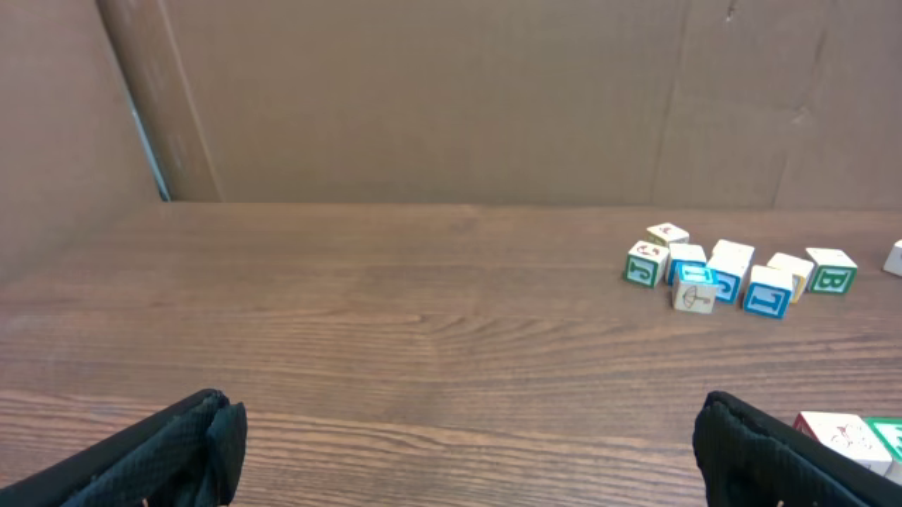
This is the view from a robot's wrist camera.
Q: Tell me whether the white cube at (784,262) is left or right of the end effector. Reply in plain English.
A: In this image, the white cube at (784,262) sits on the gripper's right.
Q: What's the along-axis gap between the gripper tips and the white cube at (784,262)? Reply in plain English.
A: The white cube at (784,262) lies ahead of the gripper tips, along the gripper axis, by 11.0 in.
